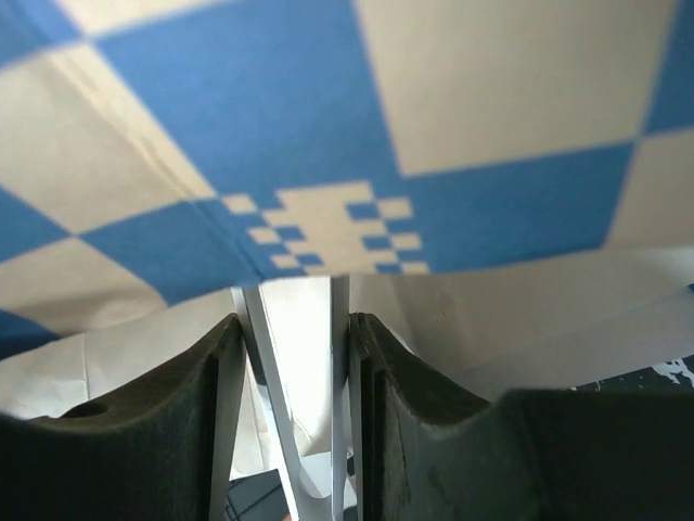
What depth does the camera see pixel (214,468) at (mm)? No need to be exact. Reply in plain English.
95 mm from the camera.

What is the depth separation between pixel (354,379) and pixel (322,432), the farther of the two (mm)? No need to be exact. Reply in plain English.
About 32 mm further away.

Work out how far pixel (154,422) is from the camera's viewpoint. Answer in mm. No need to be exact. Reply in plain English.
It's about 61 mm away.

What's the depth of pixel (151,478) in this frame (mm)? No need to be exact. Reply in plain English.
Depth: 59 mm.

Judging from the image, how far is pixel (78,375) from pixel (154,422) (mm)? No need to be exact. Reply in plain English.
Looks like 182 mm.

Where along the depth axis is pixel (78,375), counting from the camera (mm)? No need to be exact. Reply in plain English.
About 211 mm.

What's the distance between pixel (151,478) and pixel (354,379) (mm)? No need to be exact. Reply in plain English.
Best guess: 76 mm.

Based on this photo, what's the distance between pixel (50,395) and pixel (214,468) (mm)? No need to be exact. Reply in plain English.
Approximately 159 mm.

